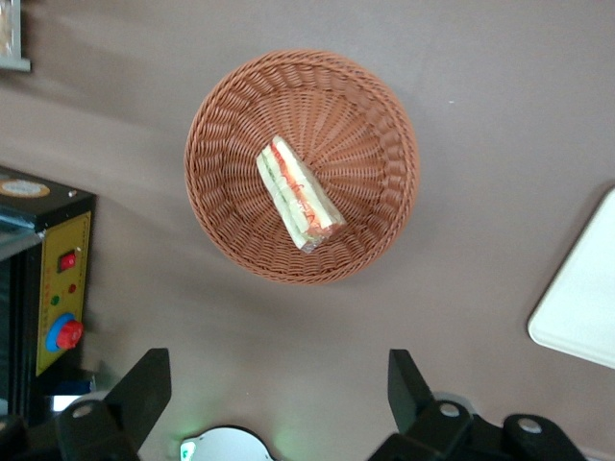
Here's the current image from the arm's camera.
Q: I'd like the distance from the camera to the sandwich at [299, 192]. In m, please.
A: 0.431 m
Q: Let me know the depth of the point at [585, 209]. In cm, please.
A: 50.7 cm
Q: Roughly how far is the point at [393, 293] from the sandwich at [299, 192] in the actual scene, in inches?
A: 9.4 in
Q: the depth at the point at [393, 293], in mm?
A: 567 mm
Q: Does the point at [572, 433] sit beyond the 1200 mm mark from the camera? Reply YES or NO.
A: NO
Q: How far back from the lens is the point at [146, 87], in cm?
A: 49.4 cm
